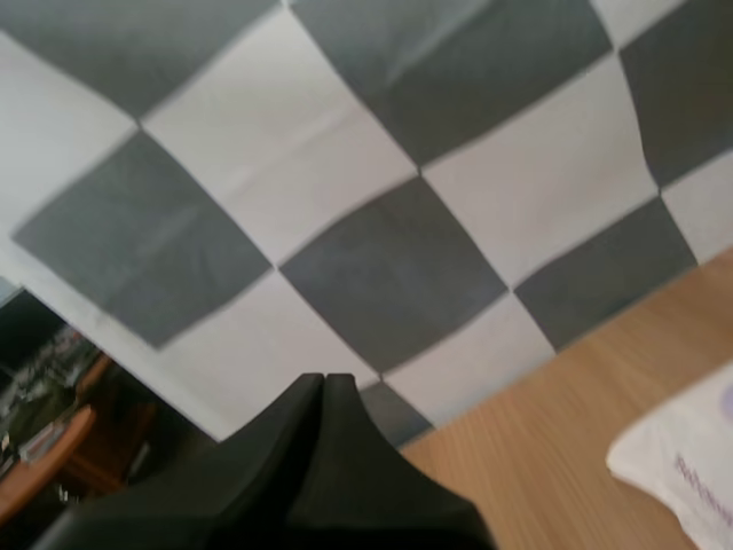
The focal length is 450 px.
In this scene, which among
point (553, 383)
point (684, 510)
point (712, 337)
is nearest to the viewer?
point (684, 510)

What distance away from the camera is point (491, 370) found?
0.531 metres

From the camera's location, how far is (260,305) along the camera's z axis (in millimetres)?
473

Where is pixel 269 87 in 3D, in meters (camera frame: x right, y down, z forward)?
(-0.093, -0.166, 0.394)

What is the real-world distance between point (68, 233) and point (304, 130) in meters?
0.250

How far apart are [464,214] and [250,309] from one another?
24.6cm

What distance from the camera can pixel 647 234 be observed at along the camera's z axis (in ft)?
1.594

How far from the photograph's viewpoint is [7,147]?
1.300 feet

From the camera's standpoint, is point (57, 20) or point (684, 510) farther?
point (57, 20)

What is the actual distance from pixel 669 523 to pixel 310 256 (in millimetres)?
367

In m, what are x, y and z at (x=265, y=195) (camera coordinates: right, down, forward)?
(-0.105, -0.076, 0.429)

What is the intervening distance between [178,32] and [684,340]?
0.535 metres

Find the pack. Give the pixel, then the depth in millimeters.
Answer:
[687, 464], 333 millimeters

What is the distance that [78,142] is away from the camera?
1.307 feet

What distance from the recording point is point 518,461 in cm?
43.1

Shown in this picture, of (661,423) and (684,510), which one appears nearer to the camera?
(684,510)

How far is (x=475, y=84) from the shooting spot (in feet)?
1.350

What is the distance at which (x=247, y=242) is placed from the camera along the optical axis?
445 mm
